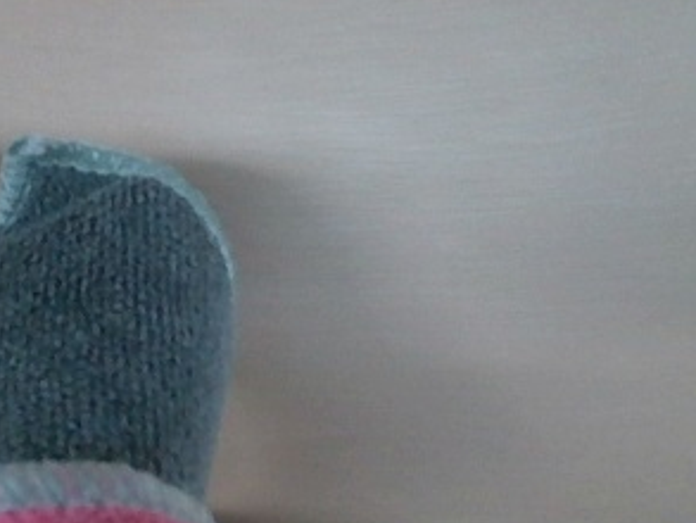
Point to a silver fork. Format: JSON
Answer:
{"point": null}
